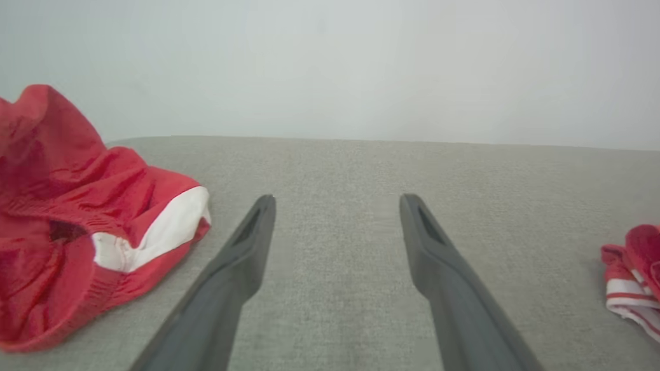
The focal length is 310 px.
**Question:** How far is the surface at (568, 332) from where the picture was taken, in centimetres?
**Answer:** 18.4cm

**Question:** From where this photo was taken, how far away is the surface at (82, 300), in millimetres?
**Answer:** 168mm

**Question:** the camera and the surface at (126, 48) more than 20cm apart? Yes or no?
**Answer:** yes

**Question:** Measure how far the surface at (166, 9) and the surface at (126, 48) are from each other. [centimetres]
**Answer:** 10.0cm

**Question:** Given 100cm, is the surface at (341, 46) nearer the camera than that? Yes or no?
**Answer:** yes

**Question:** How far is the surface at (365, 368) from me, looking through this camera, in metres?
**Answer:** 0.167m

